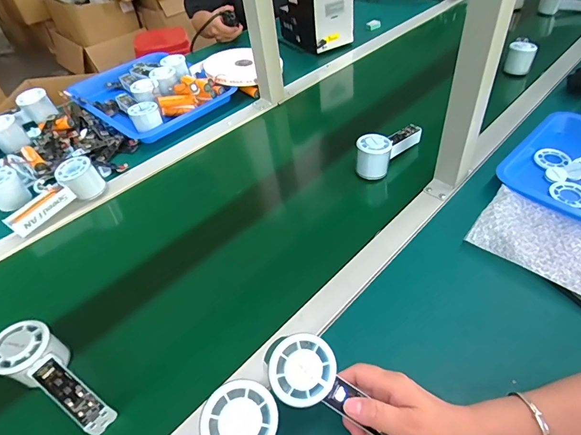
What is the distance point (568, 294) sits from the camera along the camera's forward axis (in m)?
0.44

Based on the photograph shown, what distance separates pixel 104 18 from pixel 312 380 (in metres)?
2.60

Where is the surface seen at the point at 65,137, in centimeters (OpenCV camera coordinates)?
(-44.5, -16.0, 79.5)

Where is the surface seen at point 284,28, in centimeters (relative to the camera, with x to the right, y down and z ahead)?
(-1.4, -51.8, 103.9)

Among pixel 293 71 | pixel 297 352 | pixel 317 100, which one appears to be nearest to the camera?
pixel 297 352

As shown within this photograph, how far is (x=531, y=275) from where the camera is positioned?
0.46m

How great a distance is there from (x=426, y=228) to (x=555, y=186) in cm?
23.7

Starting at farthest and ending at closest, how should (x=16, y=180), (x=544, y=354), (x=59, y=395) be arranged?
(x=16, y=180)
(x=544, y=354)
(x=59, y=395)

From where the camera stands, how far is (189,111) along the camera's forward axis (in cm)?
81.2

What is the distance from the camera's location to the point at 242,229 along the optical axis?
820 millimetres

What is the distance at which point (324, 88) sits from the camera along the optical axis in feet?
3.46

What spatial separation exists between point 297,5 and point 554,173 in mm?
717

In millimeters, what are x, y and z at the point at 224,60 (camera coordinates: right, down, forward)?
(-151, -366, 894)

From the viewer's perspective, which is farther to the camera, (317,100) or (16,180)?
(317,100)

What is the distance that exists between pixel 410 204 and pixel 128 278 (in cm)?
52.2

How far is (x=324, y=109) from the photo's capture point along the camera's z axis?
43.02 inches

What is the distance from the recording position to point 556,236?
1.594 ft

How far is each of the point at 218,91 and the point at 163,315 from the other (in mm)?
473

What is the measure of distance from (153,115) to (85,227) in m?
0.25

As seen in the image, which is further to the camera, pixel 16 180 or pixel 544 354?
pixel 16 180

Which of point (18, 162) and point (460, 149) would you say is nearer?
point (460, 149)

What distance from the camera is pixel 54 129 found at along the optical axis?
80.8cm

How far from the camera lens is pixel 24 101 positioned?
0.83 m
